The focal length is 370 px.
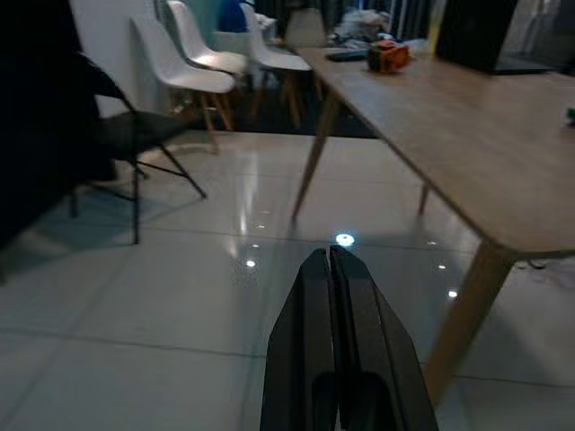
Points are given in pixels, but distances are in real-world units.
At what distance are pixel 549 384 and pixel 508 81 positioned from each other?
2.401 ft

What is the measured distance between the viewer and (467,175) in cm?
43.8

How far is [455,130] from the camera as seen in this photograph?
1.857ft

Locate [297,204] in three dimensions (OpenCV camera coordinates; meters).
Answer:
(0.041, -0.031, 1.462)

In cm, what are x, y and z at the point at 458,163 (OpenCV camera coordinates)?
(21.5, -6.1, 46.6)

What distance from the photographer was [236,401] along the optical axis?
847mm

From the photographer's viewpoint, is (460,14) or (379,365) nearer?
(379,365)

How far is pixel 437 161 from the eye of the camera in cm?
47.1

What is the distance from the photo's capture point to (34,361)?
3.009ft

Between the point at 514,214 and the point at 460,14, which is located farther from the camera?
the point at 460,14

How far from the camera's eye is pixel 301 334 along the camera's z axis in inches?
2.85

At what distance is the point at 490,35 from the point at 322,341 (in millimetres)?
1042

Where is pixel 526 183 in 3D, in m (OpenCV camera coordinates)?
(0.276, -0.033, 0.428)

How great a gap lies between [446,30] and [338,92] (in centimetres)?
50.8

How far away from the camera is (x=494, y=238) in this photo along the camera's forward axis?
342 mm

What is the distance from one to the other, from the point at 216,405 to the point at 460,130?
2.468 feet

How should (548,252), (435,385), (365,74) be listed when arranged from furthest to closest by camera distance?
(365,74) > (435,385) > (548,252)

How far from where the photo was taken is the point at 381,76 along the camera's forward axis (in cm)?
85.4

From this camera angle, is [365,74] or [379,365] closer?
[379,365]

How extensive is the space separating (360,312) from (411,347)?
0.013m

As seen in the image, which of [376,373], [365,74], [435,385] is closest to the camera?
[376,373]

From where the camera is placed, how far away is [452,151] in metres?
0.500

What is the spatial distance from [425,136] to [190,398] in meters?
0.748
